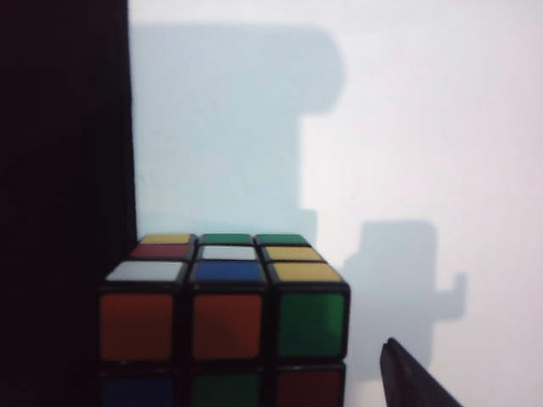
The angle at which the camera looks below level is 79°.
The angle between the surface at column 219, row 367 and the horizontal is 3°.
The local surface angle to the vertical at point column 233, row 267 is 0°.
